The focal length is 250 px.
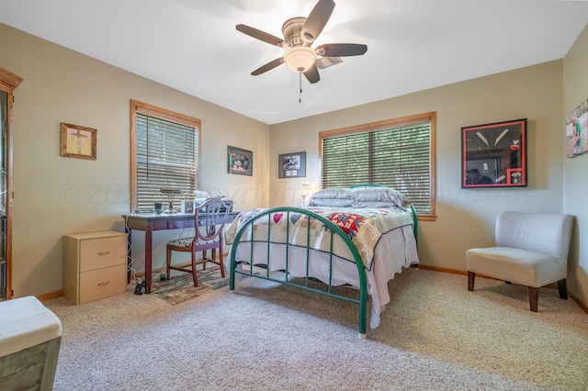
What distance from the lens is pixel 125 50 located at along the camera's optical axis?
2.50 m

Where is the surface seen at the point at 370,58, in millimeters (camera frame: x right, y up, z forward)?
(798, 1429, 2629)

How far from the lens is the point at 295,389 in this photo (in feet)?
4.10

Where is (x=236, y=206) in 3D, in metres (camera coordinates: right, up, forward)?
(-0.96, -0.19, 4.24)

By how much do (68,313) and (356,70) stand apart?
3.57m

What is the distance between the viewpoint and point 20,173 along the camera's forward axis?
7.13ft

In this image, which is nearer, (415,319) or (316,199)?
(415,319)

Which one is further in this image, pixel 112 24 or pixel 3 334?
pixel 112 24

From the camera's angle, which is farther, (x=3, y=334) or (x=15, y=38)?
(x=15, y=38)

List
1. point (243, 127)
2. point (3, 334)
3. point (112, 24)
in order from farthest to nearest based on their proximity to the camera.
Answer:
point (243, 127) > point (112, 24) > point (3, 334)

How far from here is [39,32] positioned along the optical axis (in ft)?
7.30

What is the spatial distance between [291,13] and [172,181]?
8.03 ft

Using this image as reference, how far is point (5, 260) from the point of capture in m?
1.89

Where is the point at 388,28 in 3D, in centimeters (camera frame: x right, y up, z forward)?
(81, 144, 218)

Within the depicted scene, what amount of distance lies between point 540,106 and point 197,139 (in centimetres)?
416

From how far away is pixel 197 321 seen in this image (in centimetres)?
192

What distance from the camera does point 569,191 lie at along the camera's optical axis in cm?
247

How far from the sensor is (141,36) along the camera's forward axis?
7.51 ft

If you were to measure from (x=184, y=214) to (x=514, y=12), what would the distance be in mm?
3500

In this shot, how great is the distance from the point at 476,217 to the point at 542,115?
127 centimetres

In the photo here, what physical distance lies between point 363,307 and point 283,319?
65 cm

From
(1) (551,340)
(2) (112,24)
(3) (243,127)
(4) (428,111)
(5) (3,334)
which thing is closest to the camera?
(5) (3,334)

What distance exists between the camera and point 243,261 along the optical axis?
2.45m
